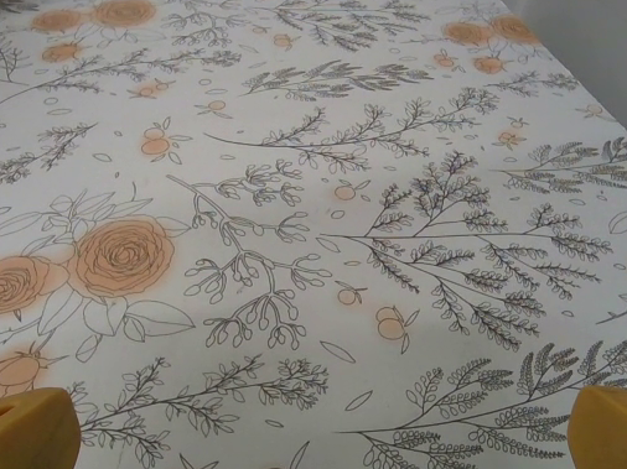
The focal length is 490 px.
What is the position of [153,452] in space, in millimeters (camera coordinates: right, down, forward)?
(-48, 66, 147)

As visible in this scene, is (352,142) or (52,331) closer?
(52,331)

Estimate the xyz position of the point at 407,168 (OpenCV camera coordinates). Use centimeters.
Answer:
(4.5, -3.1, 23.3)

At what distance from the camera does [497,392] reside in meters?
0.163

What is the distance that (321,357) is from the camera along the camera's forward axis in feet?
0.556

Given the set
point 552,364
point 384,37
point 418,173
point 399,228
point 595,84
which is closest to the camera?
point 552,364

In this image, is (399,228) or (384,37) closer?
(399,228)

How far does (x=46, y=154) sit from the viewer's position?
0.752 feet

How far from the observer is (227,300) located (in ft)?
0.598

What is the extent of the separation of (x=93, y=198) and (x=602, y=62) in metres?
0.359

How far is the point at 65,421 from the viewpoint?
9.2cm

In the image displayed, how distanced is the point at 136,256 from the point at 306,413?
0.091 m

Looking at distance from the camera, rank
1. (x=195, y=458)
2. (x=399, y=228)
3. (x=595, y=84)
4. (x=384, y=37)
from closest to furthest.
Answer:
(x=195, y=458) → (x=399, y=228) → (x=384, y=37) → (x=595, y=84)

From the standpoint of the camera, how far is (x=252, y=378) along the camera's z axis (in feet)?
0.536

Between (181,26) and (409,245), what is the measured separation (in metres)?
0.213

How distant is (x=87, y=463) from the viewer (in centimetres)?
14.4

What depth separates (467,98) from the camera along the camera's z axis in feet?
0.896

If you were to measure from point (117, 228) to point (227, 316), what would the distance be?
0.064m

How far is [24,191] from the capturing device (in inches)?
8.41

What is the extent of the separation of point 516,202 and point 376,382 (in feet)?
0.371

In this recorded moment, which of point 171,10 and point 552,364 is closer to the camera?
point 552,364

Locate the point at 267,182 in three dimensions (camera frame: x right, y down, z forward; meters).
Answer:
(-0.021, -0.024, 0.223)
